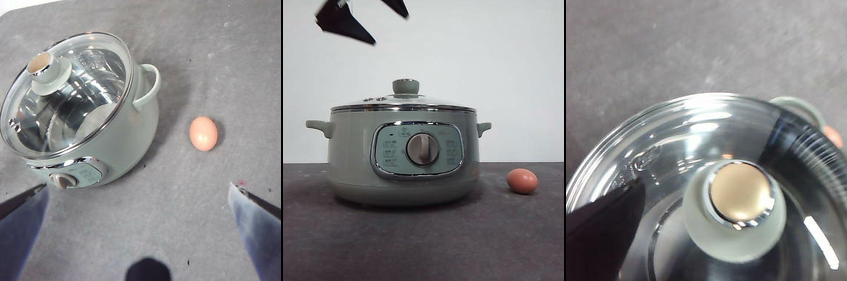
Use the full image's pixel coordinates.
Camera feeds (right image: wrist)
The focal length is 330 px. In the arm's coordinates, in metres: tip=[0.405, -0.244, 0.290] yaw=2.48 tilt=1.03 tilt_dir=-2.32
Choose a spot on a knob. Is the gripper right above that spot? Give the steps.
Knob: pixel (740, 195)
Where the gripper would land: (733, 258)
Offset right in the picture ≈ 0.001 m
Offset up in the picture ≈ 0.030 m
Picture right, in the arm's axes = (cos(yaw), sin(yaw)) = (cos(2.48), sin(2.48)) = (-0.789, 0.614)
Picture up, in the arm's axes = (-sin(yaw), cos(yaw)) = (-0.614, -0.789)
Move = offset right × picture right + offset up × picture up = 0.001 × (-0.789, 0.614) + 0.030 × (-0.614, -0.789) = (-0.019, -0.023) m
Target = tip + move = (0.405, -0.244) + (-0.019, -0.023) = (0.386, -0.267) m
Length of the move = √((-0.019)² + (-0.023)²) = 0.030 m
Lined up (within 0.02 m)? 0.030 ≥ 0.02, so no
